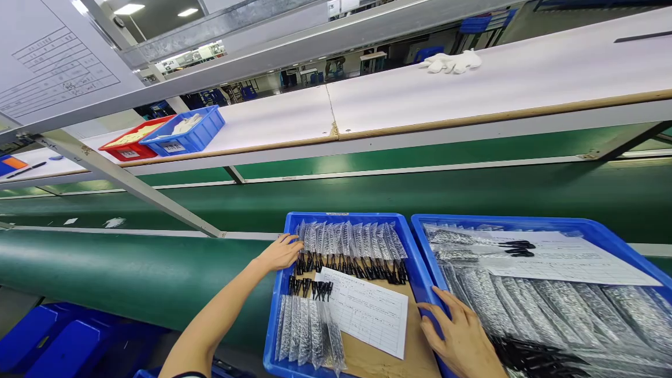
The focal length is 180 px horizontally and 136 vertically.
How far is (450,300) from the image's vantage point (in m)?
0.493

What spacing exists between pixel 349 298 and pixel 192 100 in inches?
310.89

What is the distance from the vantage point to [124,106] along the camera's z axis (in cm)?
16.2

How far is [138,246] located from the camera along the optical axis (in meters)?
0.675

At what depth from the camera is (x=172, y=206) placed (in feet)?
1.555

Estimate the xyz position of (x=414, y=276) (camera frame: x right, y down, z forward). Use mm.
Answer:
(187, 302, 593)

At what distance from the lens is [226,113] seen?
1.471 feet

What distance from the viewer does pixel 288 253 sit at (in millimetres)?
510

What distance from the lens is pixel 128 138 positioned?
316 mm

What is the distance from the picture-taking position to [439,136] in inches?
14.72

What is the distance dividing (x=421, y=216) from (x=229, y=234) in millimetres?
751

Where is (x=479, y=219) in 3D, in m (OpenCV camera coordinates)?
(0.390, 0.115, 0.722)

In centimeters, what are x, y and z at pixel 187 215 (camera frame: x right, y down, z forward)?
(-54.0, 14.1, 54.8)

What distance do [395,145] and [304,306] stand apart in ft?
1.798

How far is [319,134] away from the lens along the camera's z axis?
0.328 meters
